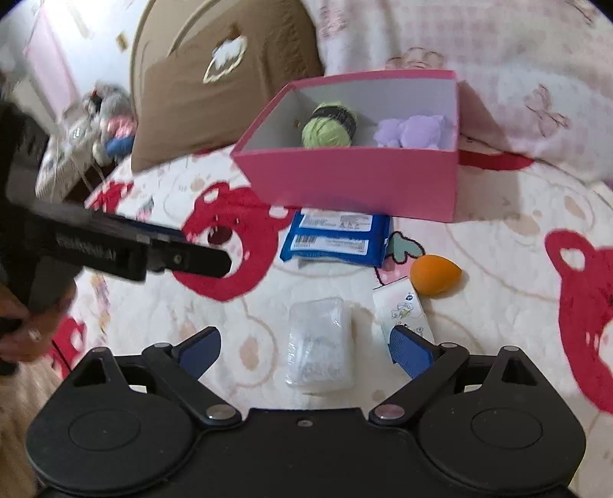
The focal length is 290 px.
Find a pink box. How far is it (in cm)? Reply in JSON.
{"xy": [363, 177], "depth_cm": 30.1}
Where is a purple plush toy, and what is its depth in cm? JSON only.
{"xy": [418, 132], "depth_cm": 35.2}
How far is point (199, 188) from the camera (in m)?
0.540
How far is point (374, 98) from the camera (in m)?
0.393
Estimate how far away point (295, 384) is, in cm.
24.7
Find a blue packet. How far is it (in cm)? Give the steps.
Location: (337, 236)
Edge pixels: (287, 234), (387, 241)
Apparent size = √((387 − 287)² + (241 − 234)²) = 100 px
Actual size ≈ 12.1 cm
Depth = focal length × actual size ÷ apparent size = 290 × 12.1 ÷ 100 = 35.1 cm
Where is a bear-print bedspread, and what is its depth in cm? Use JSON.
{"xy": [528, 237], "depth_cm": 25.0}
